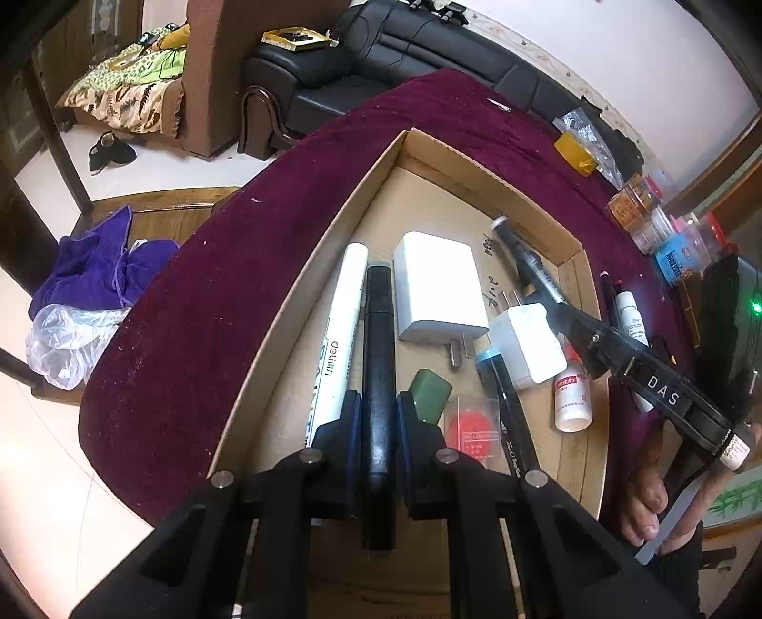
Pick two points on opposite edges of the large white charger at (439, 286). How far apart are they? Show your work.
Actual size: about 6.1 cm
Endpoints: (437, 237), (443, 344)
Size in the image = sqrt((443 - 437)^2 + (344 - 237)^2) = 107 px
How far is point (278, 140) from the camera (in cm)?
103.7
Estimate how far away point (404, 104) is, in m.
0.289
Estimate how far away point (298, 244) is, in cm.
16.0
